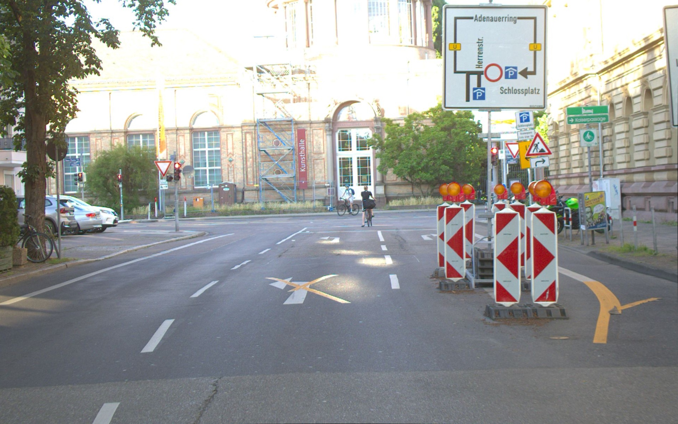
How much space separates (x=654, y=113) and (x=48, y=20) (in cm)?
2168

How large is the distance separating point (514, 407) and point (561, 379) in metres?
1.21

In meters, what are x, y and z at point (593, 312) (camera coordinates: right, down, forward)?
(2.98, 1.21, 14.03)

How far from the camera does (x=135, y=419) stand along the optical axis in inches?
322

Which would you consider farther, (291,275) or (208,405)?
(291,275)

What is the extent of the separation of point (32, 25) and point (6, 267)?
5.57 metres

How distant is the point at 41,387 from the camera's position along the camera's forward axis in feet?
32.3

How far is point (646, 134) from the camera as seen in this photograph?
4120 centimetres

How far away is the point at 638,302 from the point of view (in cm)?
1527

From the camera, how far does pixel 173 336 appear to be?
504 inches

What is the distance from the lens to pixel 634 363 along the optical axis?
1033 cm

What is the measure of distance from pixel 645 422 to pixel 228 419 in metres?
2.71

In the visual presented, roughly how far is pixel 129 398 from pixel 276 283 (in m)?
10.7

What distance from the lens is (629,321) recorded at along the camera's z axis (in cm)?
1336

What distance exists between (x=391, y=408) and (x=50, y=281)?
54.4 feet

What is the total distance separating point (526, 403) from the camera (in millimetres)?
8463

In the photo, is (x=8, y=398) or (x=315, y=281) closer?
(x=8, y=398)

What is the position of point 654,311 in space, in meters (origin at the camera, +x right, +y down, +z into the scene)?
(3.78, 1.22, 14.41)

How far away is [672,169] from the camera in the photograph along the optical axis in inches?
1473

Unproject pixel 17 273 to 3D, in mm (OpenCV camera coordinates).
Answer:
(-6456, 1316, 24453)

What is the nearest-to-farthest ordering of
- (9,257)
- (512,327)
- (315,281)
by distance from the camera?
(512,327) → (315,281) → (9,257)

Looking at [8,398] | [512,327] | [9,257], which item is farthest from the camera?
[9,257]

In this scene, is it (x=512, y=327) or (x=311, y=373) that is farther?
(x=512, y=327)
